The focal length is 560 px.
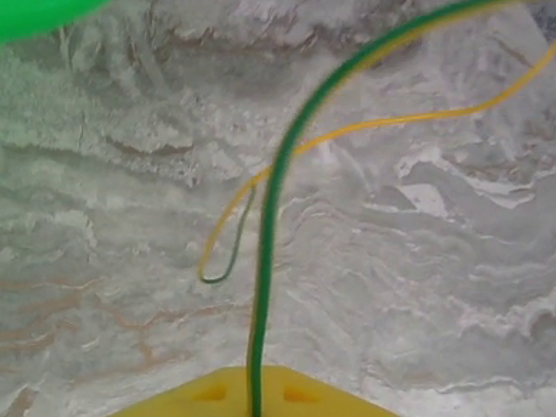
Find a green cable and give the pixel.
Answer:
[271,202]

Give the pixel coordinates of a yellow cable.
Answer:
(424, 116)

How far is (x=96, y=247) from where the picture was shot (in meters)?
0.217

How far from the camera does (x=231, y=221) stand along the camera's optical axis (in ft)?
0.830

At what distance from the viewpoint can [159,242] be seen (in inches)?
9.11

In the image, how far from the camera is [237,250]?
25.0 cm

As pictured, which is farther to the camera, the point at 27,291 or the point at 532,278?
the point at 532,278

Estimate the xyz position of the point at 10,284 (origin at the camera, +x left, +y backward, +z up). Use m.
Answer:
(0.096, -0.196, -0.027)

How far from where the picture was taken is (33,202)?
21.0 cm

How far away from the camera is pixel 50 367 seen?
0.638 ft

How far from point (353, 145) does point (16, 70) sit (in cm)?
17.4

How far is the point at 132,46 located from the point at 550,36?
432 mm

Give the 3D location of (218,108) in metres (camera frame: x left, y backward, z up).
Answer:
(0.029, -0.271, 0.049)

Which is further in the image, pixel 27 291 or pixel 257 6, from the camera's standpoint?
pixel 257 6

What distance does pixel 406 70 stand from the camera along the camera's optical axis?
358 millimetres

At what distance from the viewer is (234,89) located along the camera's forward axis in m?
0.279

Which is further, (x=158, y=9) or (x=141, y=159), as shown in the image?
(x=158, y=9)

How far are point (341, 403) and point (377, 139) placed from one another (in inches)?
10.11

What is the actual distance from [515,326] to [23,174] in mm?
272
